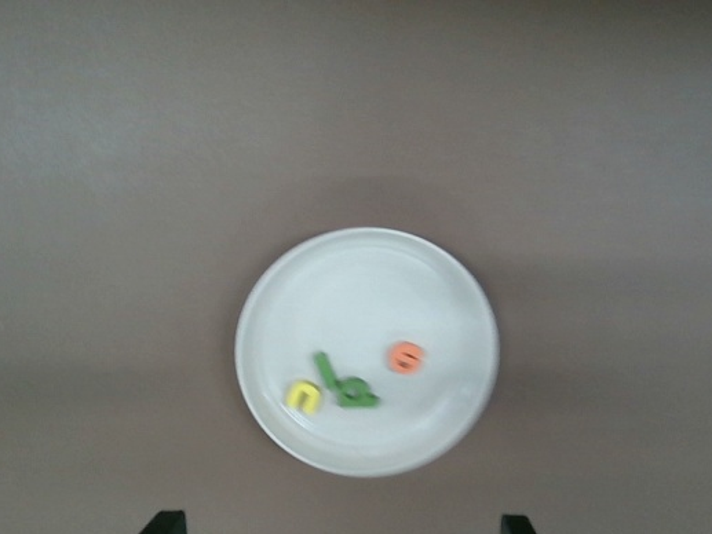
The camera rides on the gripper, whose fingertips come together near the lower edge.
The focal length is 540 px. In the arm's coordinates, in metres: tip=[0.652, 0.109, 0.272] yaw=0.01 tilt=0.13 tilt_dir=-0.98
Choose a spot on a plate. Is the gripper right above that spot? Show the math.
Plate: pixel (369, 340)
Spot straight below the gripper: (342, 334)
Gap right in the image ≈ 0.021 m
Gap up in the image ≈ -0.005 m
Image right, in the arm's axes = (cos(yaw), sin(yaw)) = (cos(0.01), sin(0.01)) = (1.000, 0.010)
Image up, in the arm's axes = (-sin(yaw), cos(yaw)) = (-0.010, 1.000)
Move = gap right × image right + gap up × image up = 0.021 × (1.000, 0.010) + (-0.005) × (-0.010, 1.000) = (0.021, -0.005) m
New position = tip + move = (0.652, 0.109) + (0.021, -0.005) = (0.673, 0.104) m
Length of the move = √(0.021² + (-0.005)²) = 0.022 m
Lined up (within 0.02 m)? 0.022 ≥ 0.02, so no
